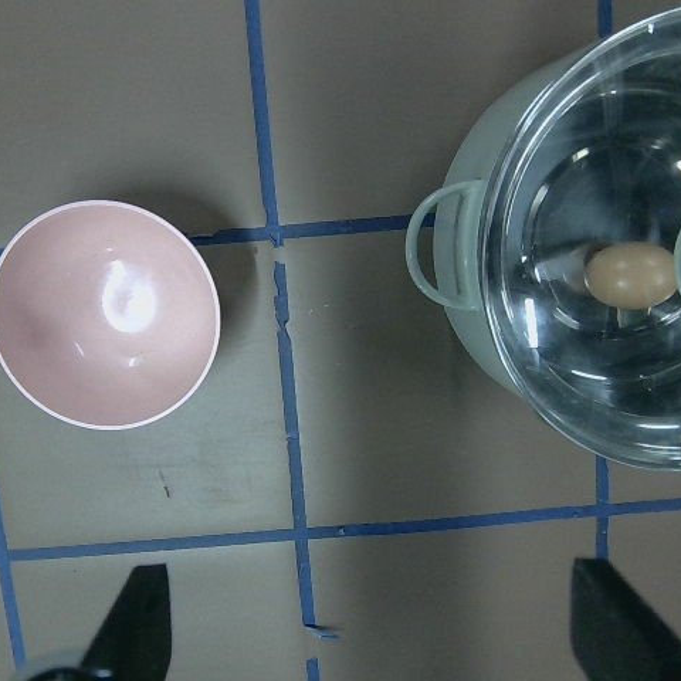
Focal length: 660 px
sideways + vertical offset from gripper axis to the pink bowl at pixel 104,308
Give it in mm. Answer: 169 to the left, then 46 up
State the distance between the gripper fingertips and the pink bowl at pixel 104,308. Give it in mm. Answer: 371
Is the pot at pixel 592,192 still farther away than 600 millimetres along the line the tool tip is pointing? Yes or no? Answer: No.
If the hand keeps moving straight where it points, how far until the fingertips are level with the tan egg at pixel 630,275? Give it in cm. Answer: 24.6
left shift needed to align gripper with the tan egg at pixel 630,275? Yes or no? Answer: No.
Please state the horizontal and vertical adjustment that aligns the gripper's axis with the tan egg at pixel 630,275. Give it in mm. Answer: 176 to the right, then 71 up
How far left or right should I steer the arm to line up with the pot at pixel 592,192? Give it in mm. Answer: 168 to the right
